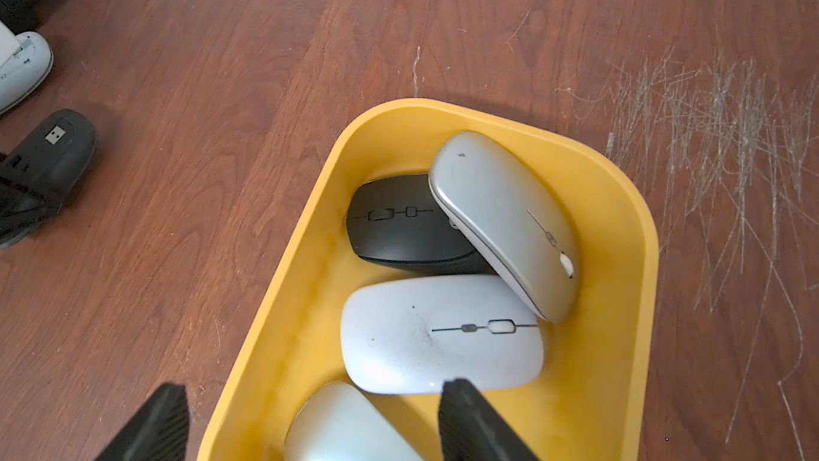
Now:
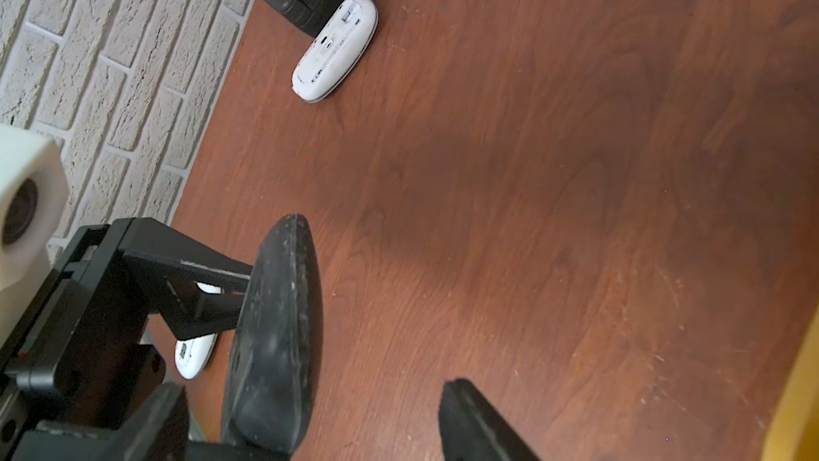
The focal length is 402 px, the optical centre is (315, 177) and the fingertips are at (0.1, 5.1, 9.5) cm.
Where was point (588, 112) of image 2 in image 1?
[198, 193]
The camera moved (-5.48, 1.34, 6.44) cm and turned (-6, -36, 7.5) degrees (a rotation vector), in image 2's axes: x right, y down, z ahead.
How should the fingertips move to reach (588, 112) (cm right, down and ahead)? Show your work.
In image 1: (198, 193)
Lens distortion: small
Corrected for the turn = (198, 193) rotated by (6, 36, -7.5) degrees = (459, 148)
Disparity in x = 459 - 588 = -129 px
Pixels from centre = 459 - 315 = 144 px
Depth = (focal length · move right - pixels from centre · move ahead) / disparity = (402 · (-5.48) - 144 · 6.44) / (-129) = (-2202.96 - 927.36) / (-129) = -3130.32 / (-129) = 24.3 cm
Right of the camera ≈ 16.6 cm
Down from the camera ≈ -3.7 cm
From the fingertips = (right, down, depth) - fingertips = (16.6, -3.7, 24.3) - (0.1, 5.1, 9.5) = (16.5, -8.8, 14.8) cm
Between the fingers? no
